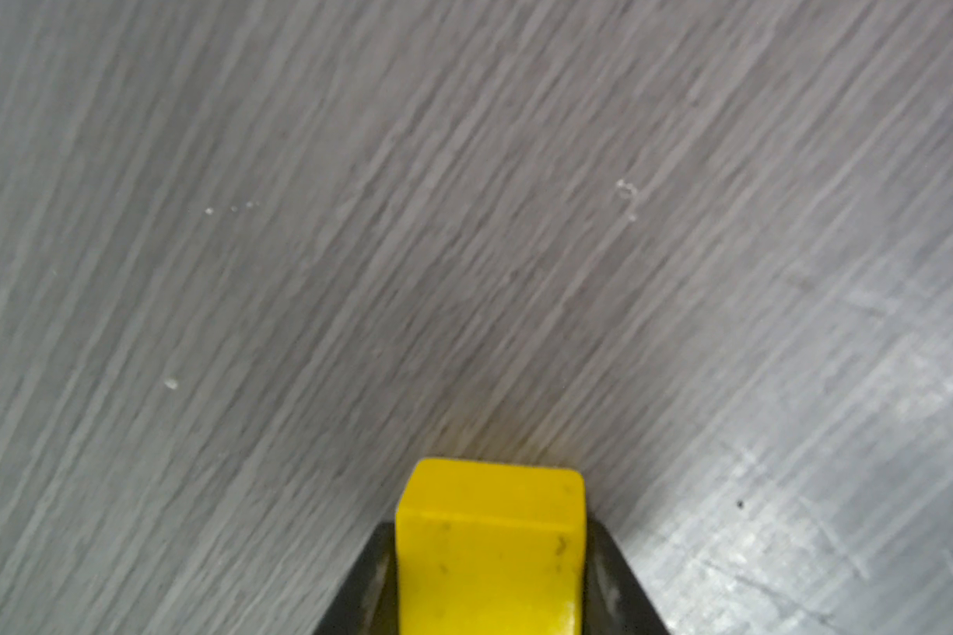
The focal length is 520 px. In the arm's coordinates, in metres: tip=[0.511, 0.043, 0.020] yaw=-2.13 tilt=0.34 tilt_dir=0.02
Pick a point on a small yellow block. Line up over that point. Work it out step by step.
Small yellow block: pixel (491, 525)
Spot straight below the gripper: (505, 546)
Gap right in the picture ≈ 0.000 m
Gap up in the picture ≈ 0.014 m
Picture right, in the arm's axes = (cos(yaw), sin(yaw)) = (cos(-2.13), sin(-2.13)) = (-0.531, -0.848)
Picture up, in the arm's axes = (-sin(yaw), cos(yaw)) = (0.848, -0.531)
Move = gap right · picture right + gap up · picture up = 0.000 · (-0.531, -0.848) + 0.014 · (0.848, -0.531) = (0.012, -0.007) m
Goal = tip + move = (0.511, 0.043) + (0.012, -0.007) = (0.523, 0.036) m
Length of the move = √(0.012² + (-0.007)²) = 0.014 m
Lined up to begin with (within 0.02 m)? 0.014 < 0.02, so yes
